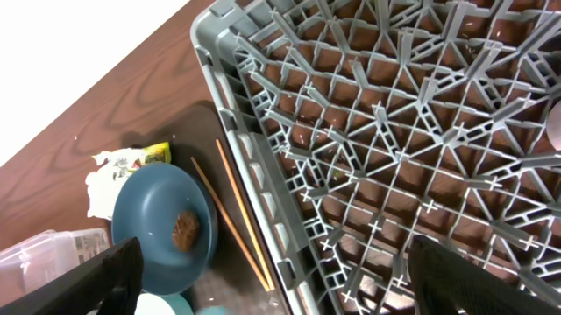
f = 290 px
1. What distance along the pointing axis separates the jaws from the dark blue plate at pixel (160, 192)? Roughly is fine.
34 cm.
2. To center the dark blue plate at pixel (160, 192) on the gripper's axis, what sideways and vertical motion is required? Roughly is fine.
Left: 20 cm / down: 19 cm.
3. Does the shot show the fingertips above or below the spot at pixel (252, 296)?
Above.
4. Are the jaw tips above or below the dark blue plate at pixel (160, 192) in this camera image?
Below.
